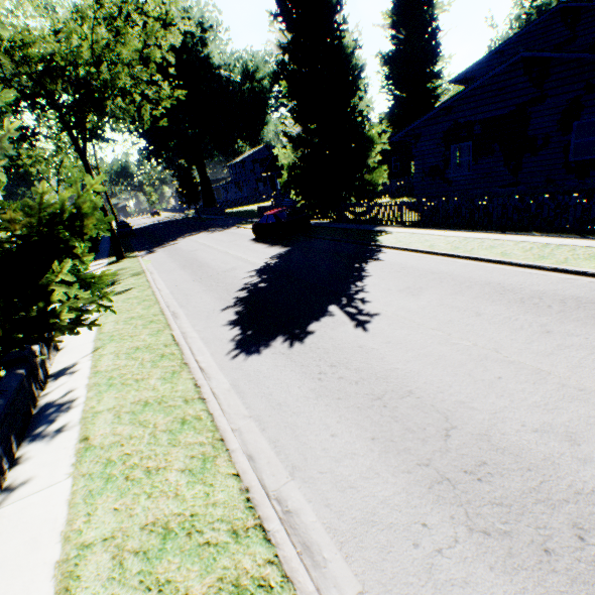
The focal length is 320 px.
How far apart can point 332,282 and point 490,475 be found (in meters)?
7.40

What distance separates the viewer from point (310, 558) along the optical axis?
299cm

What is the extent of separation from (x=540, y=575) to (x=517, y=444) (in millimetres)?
1424

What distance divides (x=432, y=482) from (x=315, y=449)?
1.42 metres

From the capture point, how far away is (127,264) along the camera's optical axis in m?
19.9

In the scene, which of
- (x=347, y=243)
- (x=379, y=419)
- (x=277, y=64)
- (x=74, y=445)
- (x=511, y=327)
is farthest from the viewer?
(x=277, y=64)

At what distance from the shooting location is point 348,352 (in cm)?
628

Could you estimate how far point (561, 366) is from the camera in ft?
16.1

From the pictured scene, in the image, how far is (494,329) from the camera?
6202 mm

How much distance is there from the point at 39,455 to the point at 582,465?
23.2 ft

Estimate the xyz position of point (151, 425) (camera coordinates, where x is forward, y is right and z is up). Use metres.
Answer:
(5.01, -2.30, -2.02)

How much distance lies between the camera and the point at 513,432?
3.93 meters

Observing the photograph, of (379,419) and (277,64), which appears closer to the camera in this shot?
(379,419)

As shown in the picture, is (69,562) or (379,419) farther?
(379,419)

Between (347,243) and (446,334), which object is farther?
(347,243)

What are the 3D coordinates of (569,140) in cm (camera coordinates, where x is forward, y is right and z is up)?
(1459, 1200, 691)

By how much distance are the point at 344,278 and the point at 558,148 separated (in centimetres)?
1271

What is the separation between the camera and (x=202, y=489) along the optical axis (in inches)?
148

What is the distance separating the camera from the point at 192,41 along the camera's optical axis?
41011mm

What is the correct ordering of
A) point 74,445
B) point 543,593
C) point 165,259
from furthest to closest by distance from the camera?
point 165,259
point 74,445
point 543,593

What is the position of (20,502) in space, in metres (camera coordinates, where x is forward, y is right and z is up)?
(4.00, -3.53, -2.62)

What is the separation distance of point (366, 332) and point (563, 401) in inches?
134

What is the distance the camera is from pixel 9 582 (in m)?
3.10
